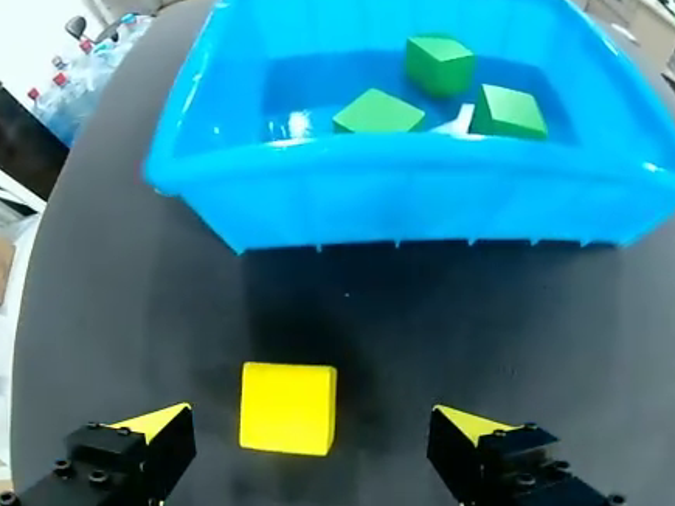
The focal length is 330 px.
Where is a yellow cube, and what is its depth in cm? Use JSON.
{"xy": [286, 399], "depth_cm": 10.5}
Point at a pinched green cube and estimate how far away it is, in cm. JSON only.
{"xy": [506, 112], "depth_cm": 11.6}
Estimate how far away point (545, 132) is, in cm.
11.1
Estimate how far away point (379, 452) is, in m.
0.122
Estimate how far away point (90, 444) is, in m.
0.062
